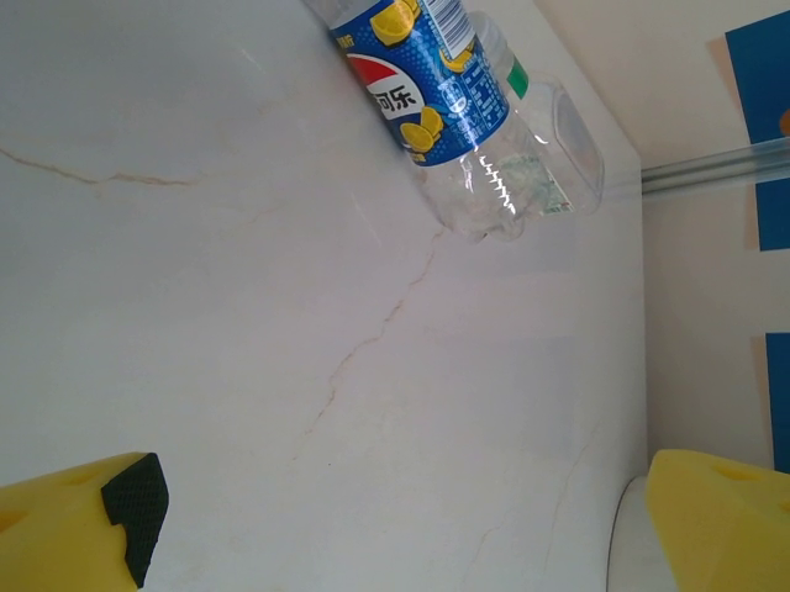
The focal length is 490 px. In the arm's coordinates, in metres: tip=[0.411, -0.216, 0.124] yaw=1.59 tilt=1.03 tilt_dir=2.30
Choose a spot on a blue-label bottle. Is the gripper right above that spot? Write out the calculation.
Blue-label bottle: at (426, 86)
Going straight down, the gripper lands at: (148, 432)
Gap right in the picture: about 0.089 m
Gap up in the picture: about 0.145 m
Picture right, in the arm's axes = (cos(yaw), sin(yaw)) = (cos(1.59), sin(1.59)) = (-0.019, 1.000)
Picture up, in the arm's axes = (-sin(yaw), cos(yaw)) = (-1.000, -0.019)
Move = gap right * picture right + gap up * picture up = 0.089 * (-0.019, 1.000) + 0.145 * (-1.000, -0.019) = (-0.147, 0.086) m
Target = tip + move = (0.411, -0.216) + (-0.147, 0.086) = (0.264, -0.130) m
Distance to move = sqrt((-0.147)^2 + 0.086^2) = 0.170 m
Lined up (within 0.02 m)? 0.170 >= 0.02, so no
